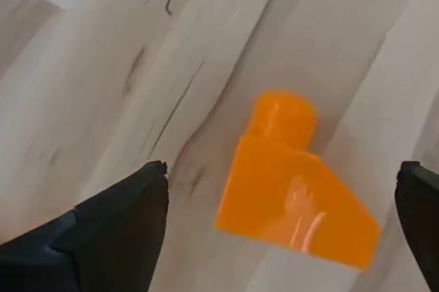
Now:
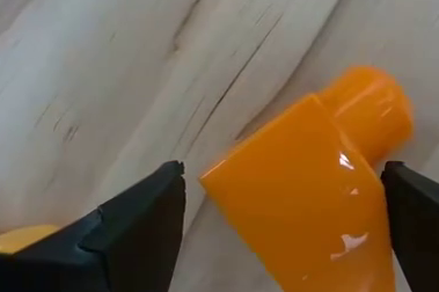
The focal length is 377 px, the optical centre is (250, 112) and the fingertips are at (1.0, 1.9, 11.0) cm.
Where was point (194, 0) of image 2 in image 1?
[139, 51]
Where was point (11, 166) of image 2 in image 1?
[8, 189]
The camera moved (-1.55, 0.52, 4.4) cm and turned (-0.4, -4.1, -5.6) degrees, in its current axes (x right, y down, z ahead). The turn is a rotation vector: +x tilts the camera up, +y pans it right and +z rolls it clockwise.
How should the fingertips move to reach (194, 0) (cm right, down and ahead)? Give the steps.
In image 1: (139, 51)
Lens distortion: small
Without the rotation = (139, 51) rotated by (0.4, 4.1, 5.6) degrees = (174, 40)
Disparity in y = 40 - 0 = 40 px
Pixels from centre = 40 - 112 = -72 px
Depth = (focal length * move down - pixels from centre * move ahead) / disparity = (377 * 0.52 - (-72) * 4.4) / 40 = (196.04 - (-316.8)) / 40 = 512.84 / 40 = 12.8 cm
Right of the camera = (x - centre x) * depth / focal length = (194 - 250) * 12.8 / 377 = -1.9 cm
Down from the camera = (y - centre y) * depth / focal length = (0 - 112) * 12.8 / 377 = -3.8 cm
Offset = (right, down, depth) - fingertips = (-1.9, -3.8, 12.8) - (1.0, 1.9, 11.0) = (-2.9, -5.7, 1.8) cm
Between the fingers? no
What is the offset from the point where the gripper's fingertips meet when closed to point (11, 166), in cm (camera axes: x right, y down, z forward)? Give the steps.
In image 1: (8, 189)
Lens distortion: small
Without the rotation = (8, 189) rotated by (0.4, 4.1, 5.6) degrees = (39, 161)
Disparity in x = 39 - 11 = 28 px
Pixels from centre = 39 - 250 = -211 px
Depth = (focal length * move right - pixels from centre * move ahead) / disparity = (377 * (-1.55) - (-211) * 4.4) / 28 = (-584.35 - (-928.4)) / 28 = 344.05 / 28 = 12.3 cm
Right of the camera = (x - centre x) * depth / focal length = (11 - 250) * 12.3 / 377 = -7.8 cm
Down from the camera = (y - centre y) * depth / focal length = (166 - 112) * 12.3 / 377 = 1.8 cm
Offset = (right, down, depth) - fingertips = (-7.8, 1.8, 12.3) - (1.0, 1.9, 11.0) = (-8.8, -0.1, 1.3) cm
Between the fingers? no
